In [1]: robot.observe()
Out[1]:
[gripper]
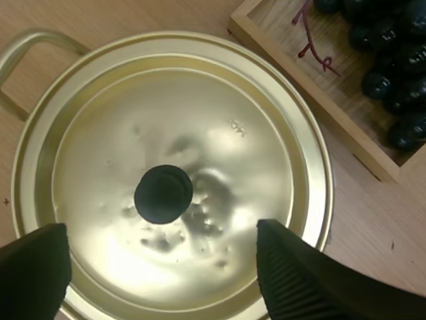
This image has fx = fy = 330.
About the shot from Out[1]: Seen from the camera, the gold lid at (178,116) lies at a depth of 0.177 meters.
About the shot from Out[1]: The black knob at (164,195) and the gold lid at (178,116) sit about 0.048 meters from each other.
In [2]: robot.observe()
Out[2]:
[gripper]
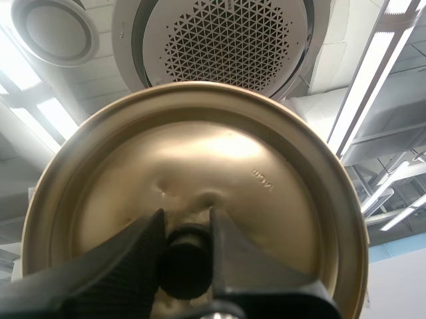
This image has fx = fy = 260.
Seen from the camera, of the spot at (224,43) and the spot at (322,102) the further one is the spot at (322,102).
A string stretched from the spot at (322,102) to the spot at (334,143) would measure 0.351 meters.
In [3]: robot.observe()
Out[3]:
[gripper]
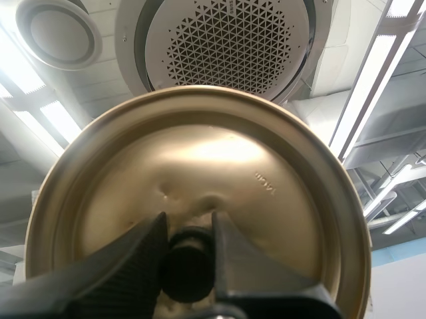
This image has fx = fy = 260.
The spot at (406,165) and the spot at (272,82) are 1.777 meters apart.
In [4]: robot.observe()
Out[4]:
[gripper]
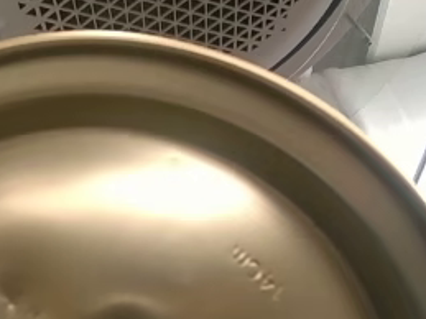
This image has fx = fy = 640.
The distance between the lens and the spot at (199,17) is 1.080 meters.
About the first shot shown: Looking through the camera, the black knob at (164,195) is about 0.149 meters away.
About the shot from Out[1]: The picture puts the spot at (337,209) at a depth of 0.252 meters.
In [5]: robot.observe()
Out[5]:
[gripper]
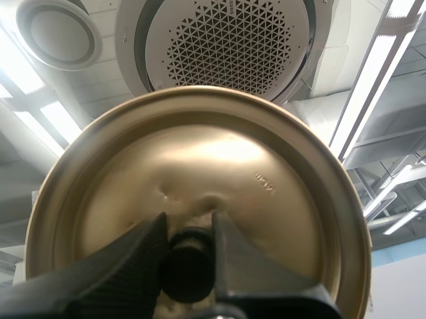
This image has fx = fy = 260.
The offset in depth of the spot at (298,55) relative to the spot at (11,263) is -1.424 meters.
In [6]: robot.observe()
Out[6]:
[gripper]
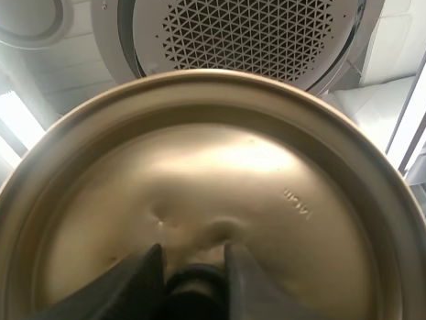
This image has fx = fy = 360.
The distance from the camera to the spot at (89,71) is 1.647 meters.
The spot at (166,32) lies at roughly 0.926 meters from the camera.
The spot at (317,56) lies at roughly 1.086 meters from the camera.
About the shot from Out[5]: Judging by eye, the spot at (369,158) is 1.985 meters from the camera.
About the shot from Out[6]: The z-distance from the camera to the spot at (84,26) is 1.488 meters.
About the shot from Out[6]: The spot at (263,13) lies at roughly 0.934 meters from the camera.
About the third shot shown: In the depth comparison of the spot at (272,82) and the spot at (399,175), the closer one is the spot at (272,82).
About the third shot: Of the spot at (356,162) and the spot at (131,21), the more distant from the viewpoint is the spot at (356,162).
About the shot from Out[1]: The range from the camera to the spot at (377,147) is 0.226 meters.
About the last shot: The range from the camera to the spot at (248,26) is 0.953 meters.
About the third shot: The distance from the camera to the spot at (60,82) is 1.395 meters.
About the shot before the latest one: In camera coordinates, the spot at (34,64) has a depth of 1.079 meters.
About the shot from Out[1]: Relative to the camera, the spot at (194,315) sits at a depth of 0.180 meters.
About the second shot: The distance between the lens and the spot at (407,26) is 1.058 meters.
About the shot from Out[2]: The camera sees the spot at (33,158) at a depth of 1.638 meters.
